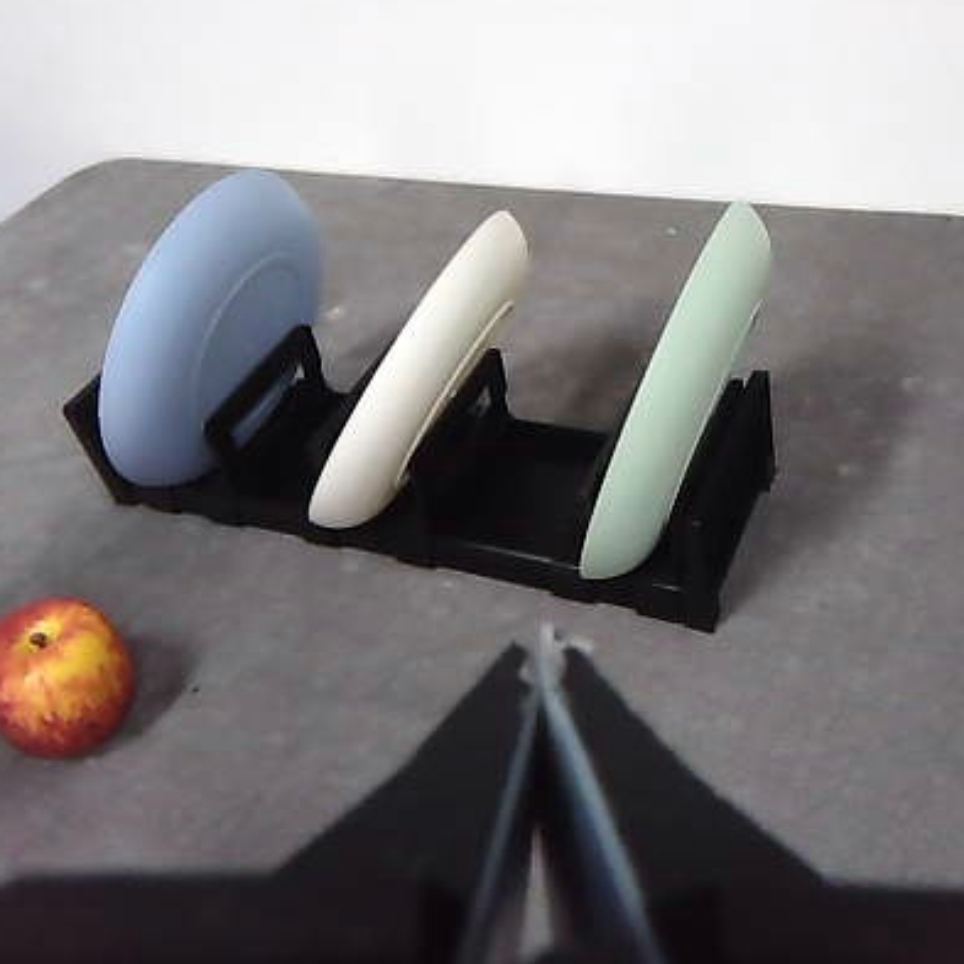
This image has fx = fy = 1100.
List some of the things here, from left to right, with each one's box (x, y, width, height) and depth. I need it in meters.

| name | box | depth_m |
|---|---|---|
| blue plate | [98, 172, 223, 314] | 0.589 |
| white plate | [309, 211, 221, 316] | 0.516 |

